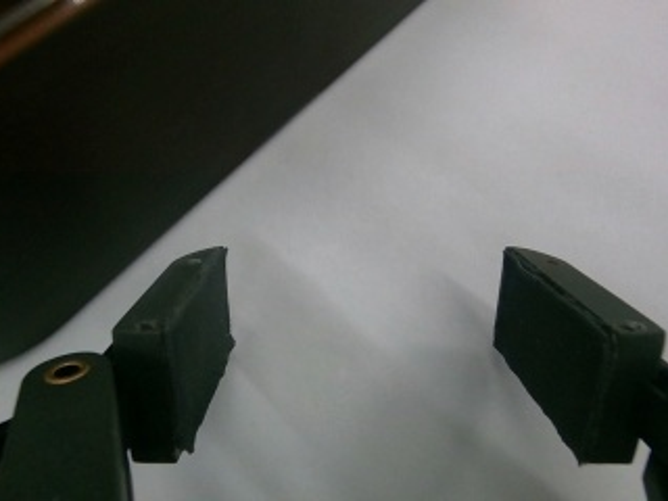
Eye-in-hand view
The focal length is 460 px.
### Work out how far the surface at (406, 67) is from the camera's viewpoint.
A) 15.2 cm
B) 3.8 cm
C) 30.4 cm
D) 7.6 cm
A

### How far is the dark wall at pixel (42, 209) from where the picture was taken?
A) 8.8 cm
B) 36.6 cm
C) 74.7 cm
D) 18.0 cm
A

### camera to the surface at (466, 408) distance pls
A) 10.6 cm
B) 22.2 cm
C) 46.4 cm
A

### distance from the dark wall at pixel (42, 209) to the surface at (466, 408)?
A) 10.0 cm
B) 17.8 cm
A

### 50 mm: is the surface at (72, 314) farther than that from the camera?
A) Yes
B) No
A

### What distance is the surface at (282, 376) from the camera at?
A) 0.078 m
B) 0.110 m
B

